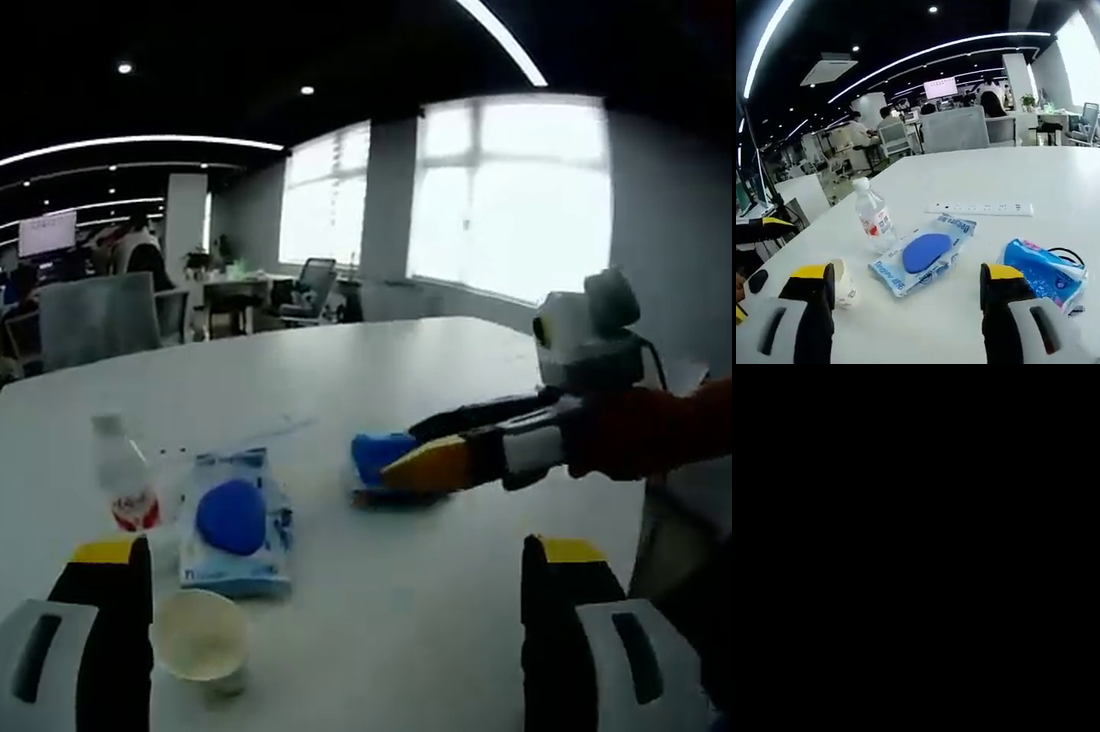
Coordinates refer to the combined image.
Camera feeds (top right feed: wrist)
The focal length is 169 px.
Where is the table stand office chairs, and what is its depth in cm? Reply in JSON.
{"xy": [953, 128], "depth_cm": 109.6}
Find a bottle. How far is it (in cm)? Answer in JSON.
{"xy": [875, 217], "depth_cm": 32.7}
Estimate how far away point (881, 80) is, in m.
4.847
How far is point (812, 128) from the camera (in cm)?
521.0
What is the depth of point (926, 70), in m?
4.777
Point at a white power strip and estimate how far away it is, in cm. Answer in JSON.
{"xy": [979, 208], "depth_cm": 42.9}
